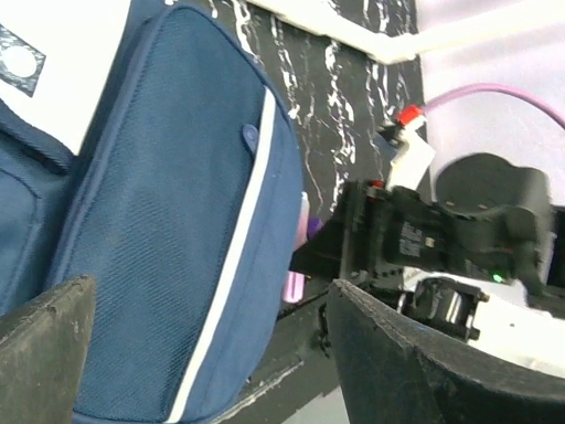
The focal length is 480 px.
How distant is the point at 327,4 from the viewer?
0.608 m

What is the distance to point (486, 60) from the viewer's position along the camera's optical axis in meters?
0.784

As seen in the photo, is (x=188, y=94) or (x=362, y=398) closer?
(x=362, y=398)

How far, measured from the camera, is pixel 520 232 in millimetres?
379

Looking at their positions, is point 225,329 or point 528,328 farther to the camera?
point 528,328

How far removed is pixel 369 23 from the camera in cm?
68.1

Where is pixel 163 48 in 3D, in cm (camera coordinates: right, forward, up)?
(-6.5, 25.6, 9.0)

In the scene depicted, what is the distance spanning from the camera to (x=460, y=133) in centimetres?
83.3

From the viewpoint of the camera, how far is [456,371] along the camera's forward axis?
7.7 cm

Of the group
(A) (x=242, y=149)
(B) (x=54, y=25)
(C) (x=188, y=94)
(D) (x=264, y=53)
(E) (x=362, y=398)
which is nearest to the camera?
(E) (x=362, y=398)

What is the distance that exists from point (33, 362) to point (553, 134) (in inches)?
31.70

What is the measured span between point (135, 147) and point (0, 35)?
0.078 m

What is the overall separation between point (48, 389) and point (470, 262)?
0.384m

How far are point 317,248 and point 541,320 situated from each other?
0.252 m

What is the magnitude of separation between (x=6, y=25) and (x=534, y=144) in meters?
0.753

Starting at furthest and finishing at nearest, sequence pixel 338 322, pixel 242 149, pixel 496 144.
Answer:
pixel 496 144
pixel 242 149
pixel 338 322

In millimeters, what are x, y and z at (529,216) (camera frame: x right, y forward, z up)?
(173, 365, -4)

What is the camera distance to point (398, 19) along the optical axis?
744 millimetres

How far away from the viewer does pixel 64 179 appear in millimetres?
221

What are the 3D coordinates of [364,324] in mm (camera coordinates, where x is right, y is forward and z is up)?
(18, 112, -26)

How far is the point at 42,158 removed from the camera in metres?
0.214

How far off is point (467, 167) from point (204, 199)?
0.218m
